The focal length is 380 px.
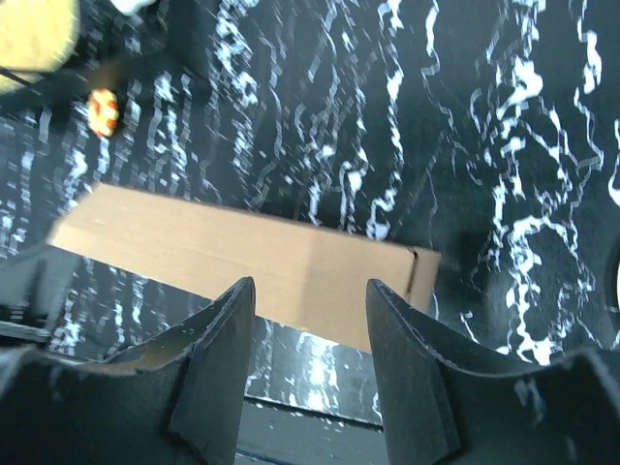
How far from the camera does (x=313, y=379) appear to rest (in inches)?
16.40

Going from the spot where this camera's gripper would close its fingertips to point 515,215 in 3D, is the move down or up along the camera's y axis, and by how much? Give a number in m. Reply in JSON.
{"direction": "up", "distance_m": 0.039}

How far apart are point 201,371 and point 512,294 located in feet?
1.13

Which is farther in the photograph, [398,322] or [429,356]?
[398,322]

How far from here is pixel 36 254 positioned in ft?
0.91

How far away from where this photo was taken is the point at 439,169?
0.38m

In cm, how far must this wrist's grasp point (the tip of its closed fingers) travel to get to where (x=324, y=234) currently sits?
7.8

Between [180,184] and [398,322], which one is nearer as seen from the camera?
[398,322]

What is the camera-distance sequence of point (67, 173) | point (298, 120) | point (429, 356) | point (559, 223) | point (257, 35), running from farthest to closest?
point (67, 173) > point (257, 35) > point (298, 120) > point (559, 223) > point (429, 356)

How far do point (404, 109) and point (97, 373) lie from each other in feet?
1.32

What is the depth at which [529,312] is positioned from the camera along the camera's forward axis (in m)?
0.34

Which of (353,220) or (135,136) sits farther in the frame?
(135,136)

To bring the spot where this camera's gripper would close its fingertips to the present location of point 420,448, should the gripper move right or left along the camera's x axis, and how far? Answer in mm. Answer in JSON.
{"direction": "right", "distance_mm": 24}

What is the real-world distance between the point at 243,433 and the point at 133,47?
551mm

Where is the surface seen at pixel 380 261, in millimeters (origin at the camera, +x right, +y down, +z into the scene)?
(37, 13, 210)

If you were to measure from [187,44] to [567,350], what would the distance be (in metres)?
0.53

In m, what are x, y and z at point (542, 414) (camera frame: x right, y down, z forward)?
(0.025, 0.019, 0.040)

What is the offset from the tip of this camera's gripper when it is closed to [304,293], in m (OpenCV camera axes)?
(-0.003, 0.012, 0.062)

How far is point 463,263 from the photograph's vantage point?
36.7 cm

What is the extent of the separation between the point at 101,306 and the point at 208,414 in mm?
544

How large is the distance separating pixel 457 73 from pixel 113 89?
0.48 metres

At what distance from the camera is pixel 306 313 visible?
20.4cm

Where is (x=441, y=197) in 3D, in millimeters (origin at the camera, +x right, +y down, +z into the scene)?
(127, -39, 378)

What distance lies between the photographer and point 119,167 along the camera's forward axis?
1.788 ft

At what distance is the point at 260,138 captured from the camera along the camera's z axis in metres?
0.46

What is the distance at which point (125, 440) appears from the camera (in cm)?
5.3

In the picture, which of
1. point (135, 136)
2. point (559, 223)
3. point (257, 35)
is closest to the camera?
point (559, 223)
